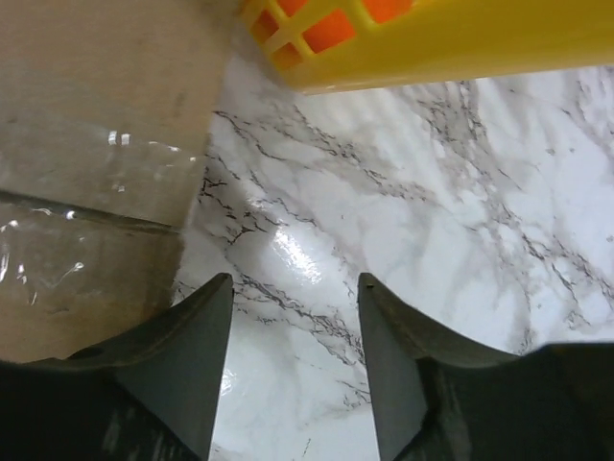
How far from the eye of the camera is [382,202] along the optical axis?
23.4 centimetres

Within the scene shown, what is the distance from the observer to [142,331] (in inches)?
3.57

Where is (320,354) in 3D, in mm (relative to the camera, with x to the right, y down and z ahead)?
(7, 78, 239)

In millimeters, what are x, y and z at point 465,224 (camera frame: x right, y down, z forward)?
(107, -6, 257)

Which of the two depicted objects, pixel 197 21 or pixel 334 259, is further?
pixel 334 259

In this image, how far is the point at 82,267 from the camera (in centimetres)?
18.3

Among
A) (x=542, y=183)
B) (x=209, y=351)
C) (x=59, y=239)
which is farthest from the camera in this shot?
(x=542, y=183)

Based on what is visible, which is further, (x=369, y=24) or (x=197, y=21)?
(x=197, y=21)

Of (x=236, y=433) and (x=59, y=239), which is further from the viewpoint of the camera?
(x=236, y=433)

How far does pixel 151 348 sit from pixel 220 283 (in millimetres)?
53

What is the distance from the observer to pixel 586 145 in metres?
0.28

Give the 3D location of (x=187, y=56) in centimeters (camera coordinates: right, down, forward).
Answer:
(-6.1, -8.8, 18.6)

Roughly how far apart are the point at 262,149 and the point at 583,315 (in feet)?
0.98

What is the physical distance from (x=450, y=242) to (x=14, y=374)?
0.25 metres

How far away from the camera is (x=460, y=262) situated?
261mm

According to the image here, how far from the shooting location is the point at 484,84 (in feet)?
0.80

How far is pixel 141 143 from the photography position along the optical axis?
0.607 feet

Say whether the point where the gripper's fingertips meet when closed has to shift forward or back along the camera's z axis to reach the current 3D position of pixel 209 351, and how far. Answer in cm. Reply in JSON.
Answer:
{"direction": "back", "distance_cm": 3.3}

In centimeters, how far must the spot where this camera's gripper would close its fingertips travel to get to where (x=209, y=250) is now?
7.6

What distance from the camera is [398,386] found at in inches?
3.31

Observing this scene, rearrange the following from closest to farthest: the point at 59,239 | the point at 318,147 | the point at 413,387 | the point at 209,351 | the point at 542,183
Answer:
the point at 413,387, the point at 209,351, the point at 59,239, the point at 318,147, the point at 542,183

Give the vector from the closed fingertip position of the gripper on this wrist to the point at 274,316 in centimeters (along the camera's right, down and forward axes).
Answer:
(-1.5, 3.0, 7.6)

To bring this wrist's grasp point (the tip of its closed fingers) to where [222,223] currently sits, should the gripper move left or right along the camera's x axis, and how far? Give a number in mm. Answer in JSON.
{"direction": "left", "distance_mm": 42}

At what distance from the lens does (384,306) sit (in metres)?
0.10

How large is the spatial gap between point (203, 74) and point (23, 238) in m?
0.12

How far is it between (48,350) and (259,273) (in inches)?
4.39
